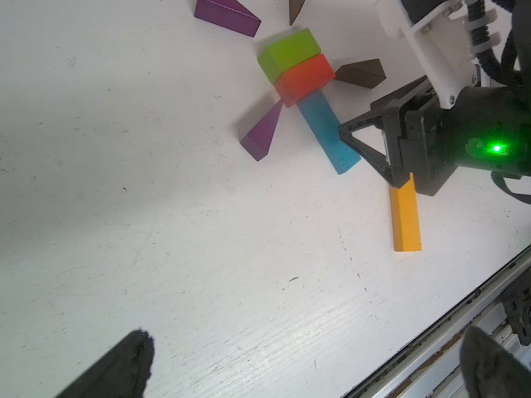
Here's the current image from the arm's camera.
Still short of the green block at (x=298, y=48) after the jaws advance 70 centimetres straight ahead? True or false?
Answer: false
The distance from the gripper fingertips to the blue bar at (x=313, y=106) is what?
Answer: roughly 28.0 centimetres
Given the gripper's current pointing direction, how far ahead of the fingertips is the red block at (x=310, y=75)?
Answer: roughly 28.1 centimetres
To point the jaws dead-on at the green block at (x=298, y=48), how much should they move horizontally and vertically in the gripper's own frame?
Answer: 0.9 centimetres left; 4.2 centimetres up
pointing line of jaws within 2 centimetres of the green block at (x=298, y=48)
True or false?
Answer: false
